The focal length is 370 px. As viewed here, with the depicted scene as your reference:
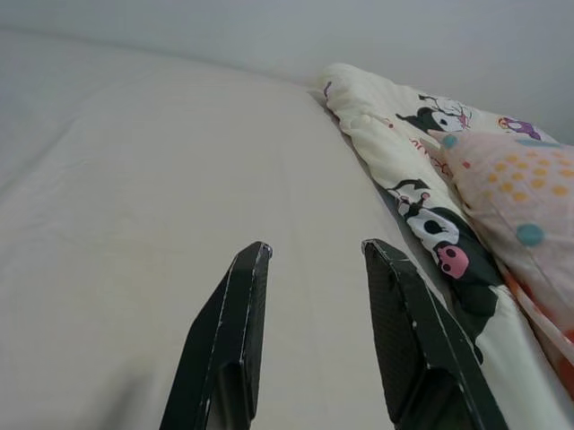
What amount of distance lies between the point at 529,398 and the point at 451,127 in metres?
0.606

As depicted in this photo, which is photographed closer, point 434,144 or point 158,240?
point 158,240

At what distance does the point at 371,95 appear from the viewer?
0.739 metres

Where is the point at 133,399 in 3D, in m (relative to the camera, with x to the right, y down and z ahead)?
(-0.107, 0.126, 0.245)

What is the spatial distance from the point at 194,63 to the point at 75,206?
1.794ft

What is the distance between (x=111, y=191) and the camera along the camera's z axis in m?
0.406

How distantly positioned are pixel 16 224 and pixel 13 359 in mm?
149

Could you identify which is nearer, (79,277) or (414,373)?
(414,373)

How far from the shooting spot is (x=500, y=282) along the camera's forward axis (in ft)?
1.260

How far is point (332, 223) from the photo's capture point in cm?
45.5

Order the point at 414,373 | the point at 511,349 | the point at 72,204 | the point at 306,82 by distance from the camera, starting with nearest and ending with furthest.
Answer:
the point at 414,373
the point at 511,349
the point at 72,204
the point at 306,82

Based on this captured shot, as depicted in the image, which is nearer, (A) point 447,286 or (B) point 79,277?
(B) point 79,277

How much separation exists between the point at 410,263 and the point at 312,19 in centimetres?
84.4

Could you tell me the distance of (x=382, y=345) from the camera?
0.290 feet

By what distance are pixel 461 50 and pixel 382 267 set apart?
3.227 feet

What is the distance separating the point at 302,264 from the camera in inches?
14.78

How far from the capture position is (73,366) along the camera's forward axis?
0.835ft

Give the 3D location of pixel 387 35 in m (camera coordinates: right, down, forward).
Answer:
(0.226, -0.421, 0.848)

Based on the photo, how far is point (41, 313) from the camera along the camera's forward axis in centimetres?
27.9

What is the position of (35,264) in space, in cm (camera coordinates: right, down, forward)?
(-22.2, 4.3, 31.3)

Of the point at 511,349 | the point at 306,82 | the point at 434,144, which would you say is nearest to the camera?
the point at 511,349

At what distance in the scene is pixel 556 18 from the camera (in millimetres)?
873

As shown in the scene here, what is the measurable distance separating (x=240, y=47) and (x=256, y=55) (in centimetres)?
3.8
